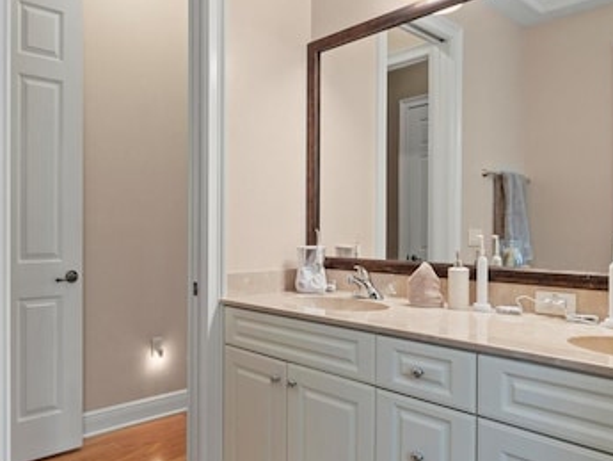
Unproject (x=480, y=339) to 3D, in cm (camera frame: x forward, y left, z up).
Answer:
(138, -43, -27)

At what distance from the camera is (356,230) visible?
2356 millimetres

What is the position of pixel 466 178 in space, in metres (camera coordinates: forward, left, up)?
(2.02, -0.59, 0.20)

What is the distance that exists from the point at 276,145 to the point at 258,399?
108 cm

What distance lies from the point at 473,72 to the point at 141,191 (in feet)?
6.17

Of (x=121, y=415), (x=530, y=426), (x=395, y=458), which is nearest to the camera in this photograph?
(x=530, y=426)

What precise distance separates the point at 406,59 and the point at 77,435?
7.90 feet

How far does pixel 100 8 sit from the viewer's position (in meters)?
2.72

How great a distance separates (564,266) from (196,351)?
1365 millimetres

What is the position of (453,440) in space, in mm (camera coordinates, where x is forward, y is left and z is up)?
(1391, -369, -535)

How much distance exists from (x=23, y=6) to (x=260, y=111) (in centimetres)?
129

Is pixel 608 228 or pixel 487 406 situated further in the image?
pixel 608 228

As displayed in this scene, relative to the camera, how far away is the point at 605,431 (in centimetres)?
117

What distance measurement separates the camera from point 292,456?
181 centimetres

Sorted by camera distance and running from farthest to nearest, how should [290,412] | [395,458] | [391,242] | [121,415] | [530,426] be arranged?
[121,415] → [391,242] → [290,412] → [395,458] → [530,426]

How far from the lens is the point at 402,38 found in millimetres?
2175

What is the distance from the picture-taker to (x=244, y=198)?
2186 mm

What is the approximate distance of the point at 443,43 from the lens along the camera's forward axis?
2.07 m

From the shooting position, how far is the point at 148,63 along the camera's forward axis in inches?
117

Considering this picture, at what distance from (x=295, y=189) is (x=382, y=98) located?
550mm

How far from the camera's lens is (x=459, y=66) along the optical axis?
6.70 feet

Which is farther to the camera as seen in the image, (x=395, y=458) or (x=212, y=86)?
(x=212, y=86)

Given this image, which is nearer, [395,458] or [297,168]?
[395,458]
